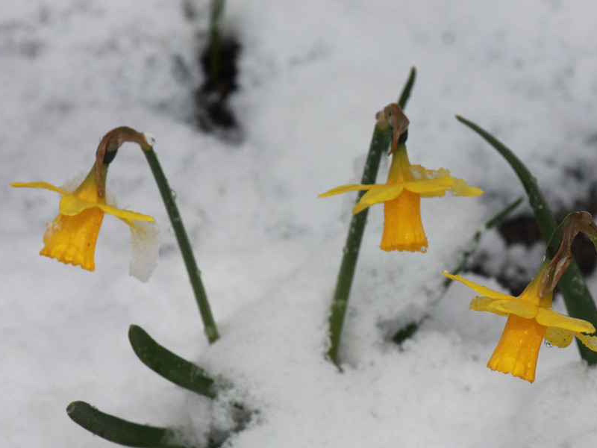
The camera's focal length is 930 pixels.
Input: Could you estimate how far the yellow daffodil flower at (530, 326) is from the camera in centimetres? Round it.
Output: 29 cm
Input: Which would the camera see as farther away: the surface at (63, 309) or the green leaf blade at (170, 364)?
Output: The surface at (63, 309)
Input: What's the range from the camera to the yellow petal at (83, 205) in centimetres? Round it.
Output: 33 cm
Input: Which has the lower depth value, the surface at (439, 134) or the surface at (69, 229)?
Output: The surface at (69, 229)
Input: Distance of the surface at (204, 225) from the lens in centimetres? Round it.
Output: 50 cm
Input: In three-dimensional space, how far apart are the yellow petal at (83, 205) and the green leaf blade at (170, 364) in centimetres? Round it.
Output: 8 cm
